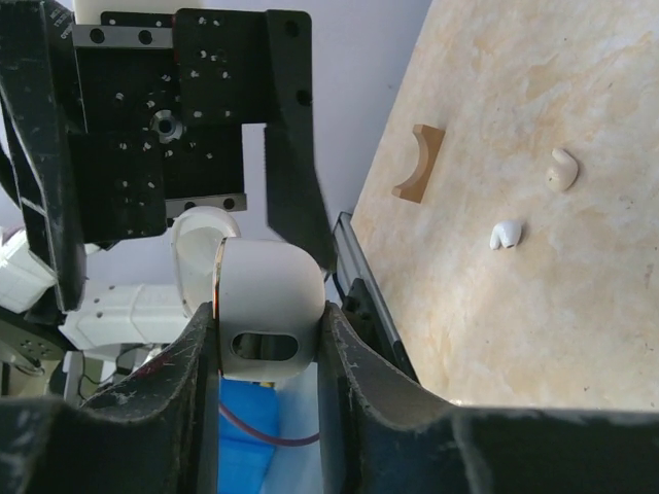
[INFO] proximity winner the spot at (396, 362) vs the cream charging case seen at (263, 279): cream charging case seen at (263, 279)
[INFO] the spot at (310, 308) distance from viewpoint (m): 0.119
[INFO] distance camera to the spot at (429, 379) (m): 0.364
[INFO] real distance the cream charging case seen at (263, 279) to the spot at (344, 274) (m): 0.534
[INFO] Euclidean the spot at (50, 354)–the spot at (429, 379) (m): 0.399
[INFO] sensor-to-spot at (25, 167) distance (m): 0.173
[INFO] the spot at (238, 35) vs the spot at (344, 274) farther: spot at (344, 274)
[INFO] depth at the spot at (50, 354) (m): 0.462
